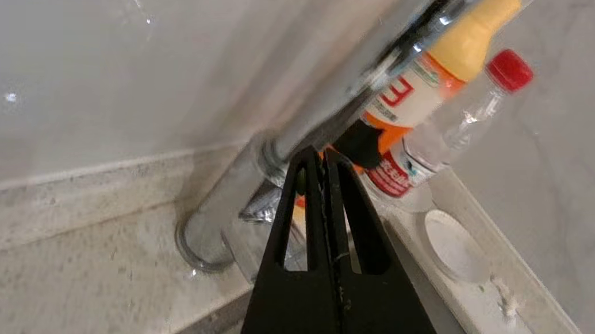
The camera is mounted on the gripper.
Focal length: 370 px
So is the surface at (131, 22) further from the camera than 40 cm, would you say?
nope
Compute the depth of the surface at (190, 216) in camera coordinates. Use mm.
It's about 269 mm away.
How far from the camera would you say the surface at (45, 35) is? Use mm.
Looks like 140 mm.
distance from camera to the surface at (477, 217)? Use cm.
Roughly 49.4 cm from the viewpoint.
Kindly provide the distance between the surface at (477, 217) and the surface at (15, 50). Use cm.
Around 50.9 cm, point to point.
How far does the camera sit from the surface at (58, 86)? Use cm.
The camera is 16.1 cm from the surface at (58, 86).
